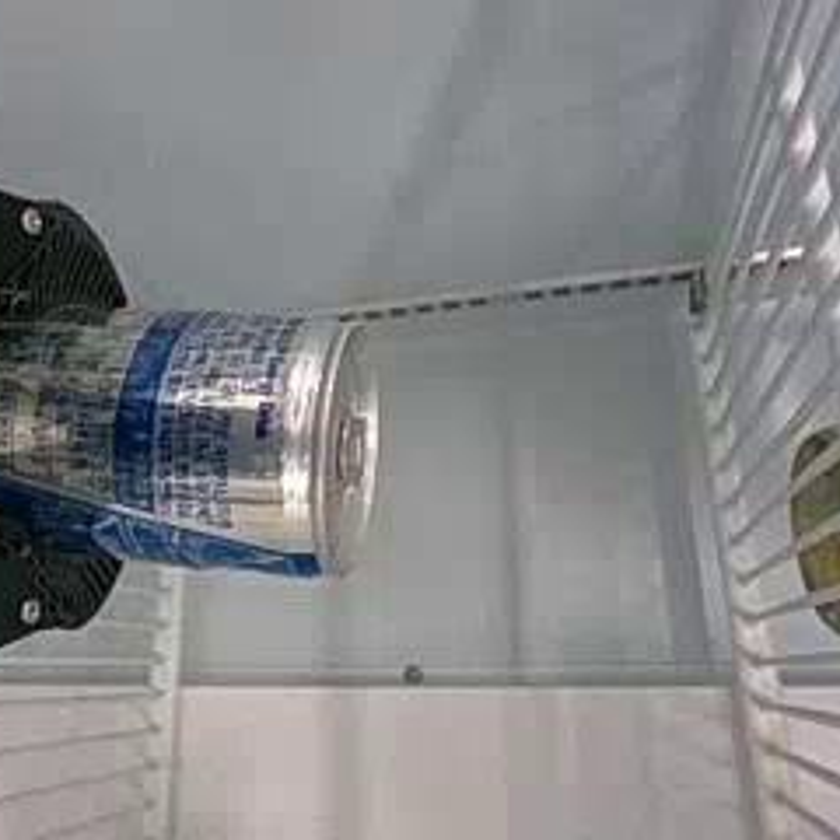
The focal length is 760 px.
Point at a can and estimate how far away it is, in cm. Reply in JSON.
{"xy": [166, 432], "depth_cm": 13.5}
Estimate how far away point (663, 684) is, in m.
0.343
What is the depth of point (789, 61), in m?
0.213
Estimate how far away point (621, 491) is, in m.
0.385
